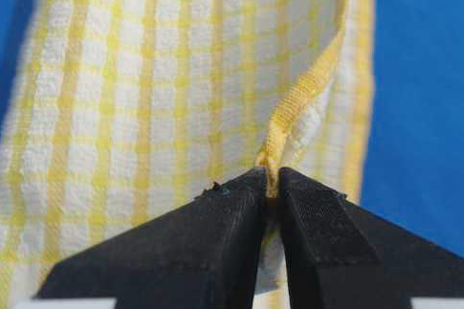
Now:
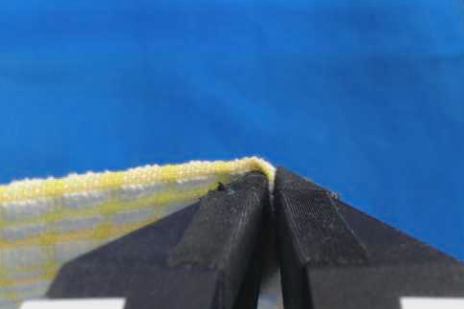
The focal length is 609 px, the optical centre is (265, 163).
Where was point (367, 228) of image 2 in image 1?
on the gripper
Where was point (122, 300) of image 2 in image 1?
on the gripper
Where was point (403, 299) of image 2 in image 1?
on the gripper
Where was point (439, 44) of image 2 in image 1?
out of view
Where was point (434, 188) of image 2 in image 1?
out of view
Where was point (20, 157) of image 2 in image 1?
out of view
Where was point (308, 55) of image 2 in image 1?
out of view
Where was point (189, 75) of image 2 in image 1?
out of view
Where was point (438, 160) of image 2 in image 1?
out of view
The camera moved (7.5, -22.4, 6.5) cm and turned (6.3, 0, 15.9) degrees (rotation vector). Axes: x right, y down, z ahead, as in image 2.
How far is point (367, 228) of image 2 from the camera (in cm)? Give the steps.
Match in image 1: it moves with the camera, so can't triangulate
Estimated depth ≈ 10.0 cm
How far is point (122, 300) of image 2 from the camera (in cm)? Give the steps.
Match in image 1: it moves with the camera, so can't triangulate
Estimated depth ≈ 7.5 cm
